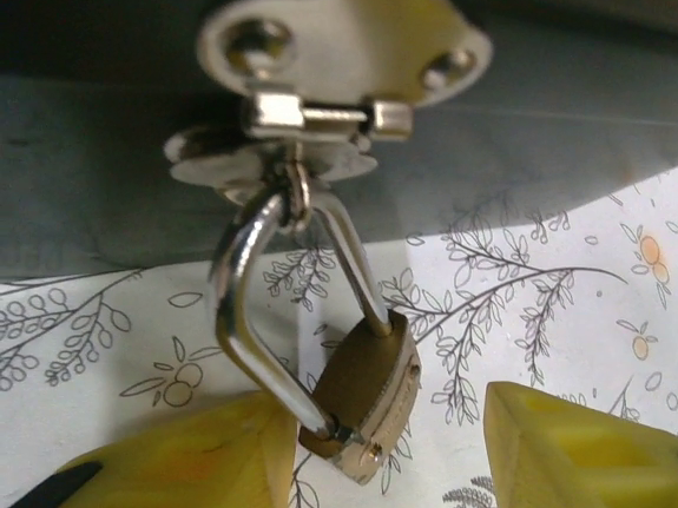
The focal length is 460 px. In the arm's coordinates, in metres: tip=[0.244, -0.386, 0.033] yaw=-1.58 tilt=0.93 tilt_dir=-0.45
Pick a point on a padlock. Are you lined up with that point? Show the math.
Padlock: at (367, 404)
Where the gripper would land if lowered vertically: (390, 408)
Gap right in the image ≈ -0.010 m
Gap up in the image ≈ 0.001 m
Image right, in the arm's axes = (cos(yaw), sin(yaw)) = (cos(-1.58), sin(-1.58)) = (-0.009, -1.000)
Image up, in the arm's axes = (-sin(yaw), cos(yaw)) = (1.000, -0.009)
Move = gap right * image right + gap up * image up = -0.010 * (-0.009, -1.000) + 0.001 * (1.000, -0.009) = (0.001, 0.010) m
New position = tip + move = (0.244, -0.386) + (0.001, 0.010) = (0.245, -0.376) m
Length of the move = sqrt(0.001^2 + 0.010^2) = 0.010 m
Lined up (within 0.02 m)? 0.010 < 0.02, so yes
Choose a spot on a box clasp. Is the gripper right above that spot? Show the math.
Box clasp: at (342, 45)
Where the gripper would land if lowered vertically: (390, 408)
Gap right in the image ≈ -0.040 m
Gap up in the image ≈ 0.024 m
Image right, in the arm's axes = (cos(yaw), sin(yaw)) = (cos(-1.58), sin(-1.58)) = (-0.009, -1.000)
Image up, in the arm's axes = (-sin(yaw), cos(yaw)) = (1.000, -0.009)
Move = gap right * image right + gap up * image up = -0.040 * (-0.009, -1.000) + 0.024 * (1.000, -0.009) = (0.024, 0.040) m
New position = tip + move = (0.244, -0.386) + (0.024, 0.040) = (0.268, -0.346) m
Length of the move = sqrt(0.024^2 + 0.040^2) = 0.047 m
Lined up (within 0.02 m)? 0.047 >= 0.02, so no
